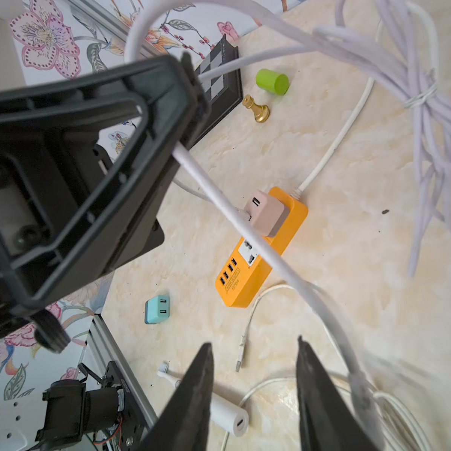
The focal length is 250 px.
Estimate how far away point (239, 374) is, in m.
0.33
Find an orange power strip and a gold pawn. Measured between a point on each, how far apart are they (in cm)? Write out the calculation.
Orange power strip: pixel (245, 271), depth ~ 32.5 cm
Gold pawn: pixel (261, 111), depth ~ 41.8 cm
Difference in the image plane ~ 22.9 cm
Depth difference = 41.8 - 32.5 = 9.3 cm
Straight-line distance = sqrt(difference in the image plane**2 + depth difference**2) = sqrt(22.9**2 + 9.3**2) = 24.7 cm
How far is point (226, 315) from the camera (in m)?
0.37
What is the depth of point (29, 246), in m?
0.08
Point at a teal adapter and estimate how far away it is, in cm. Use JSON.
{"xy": [158, 304], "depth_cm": 46.9}
